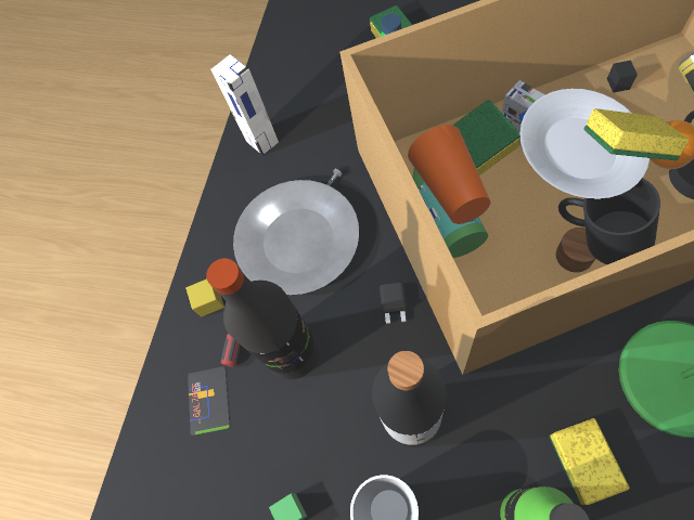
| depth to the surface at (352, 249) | 81.7 cm. |
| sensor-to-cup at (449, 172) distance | 67.1 cm. |
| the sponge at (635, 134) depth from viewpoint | 60.3 cm. |
